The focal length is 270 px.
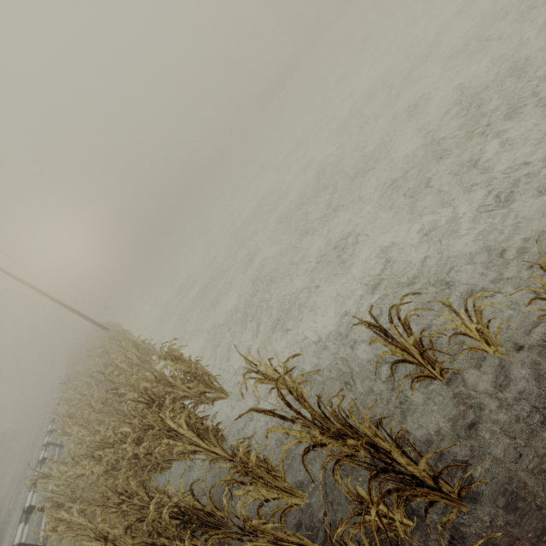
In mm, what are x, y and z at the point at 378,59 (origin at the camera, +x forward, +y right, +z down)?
(14617, 5641, -11443)

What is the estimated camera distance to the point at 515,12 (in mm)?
7145

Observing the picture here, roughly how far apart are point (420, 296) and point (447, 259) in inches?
29.4

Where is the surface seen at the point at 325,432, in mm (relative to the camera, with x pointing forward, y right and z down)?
(2967, 570, 1738)

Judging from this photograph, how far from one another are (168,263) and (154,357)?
20191mm

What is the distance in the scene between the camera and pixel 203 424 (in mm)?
5484

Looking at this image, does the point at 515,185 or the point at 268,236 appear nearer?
the point at 515,185

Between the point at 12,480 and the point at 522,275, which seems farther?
the point at 12,480

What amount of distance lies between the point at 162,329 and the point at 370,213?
12760mm

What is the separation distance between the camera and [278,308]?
7383 millimetres

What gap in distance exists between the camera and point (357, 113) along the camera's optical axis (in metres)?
11.8

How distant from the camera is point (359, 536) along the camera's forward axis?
311cm

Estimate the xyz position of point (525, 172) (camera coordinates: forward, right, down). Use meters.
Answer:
(4.27, 3.96, -1.57)

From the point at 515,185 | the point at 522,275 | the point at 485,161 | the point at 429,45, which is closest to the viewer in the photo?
the point at 522,275

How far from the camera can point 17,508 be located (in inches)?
554

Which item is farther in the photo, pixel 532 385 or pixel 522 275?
pixel 522 275

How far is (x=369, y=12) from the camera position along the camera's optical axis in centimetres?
2708

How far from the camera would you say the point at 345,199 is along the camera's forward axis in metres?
8.12

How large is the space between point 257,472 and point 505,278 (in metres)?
4.10

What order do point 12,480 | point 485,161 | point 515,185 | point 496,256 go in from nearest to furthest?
1. point 496,256
2. point 515,185
3. point 485,161
4. point 12,480

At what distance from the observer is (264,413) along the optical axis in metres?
2.78

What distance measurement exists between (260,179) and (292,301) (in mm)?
14435
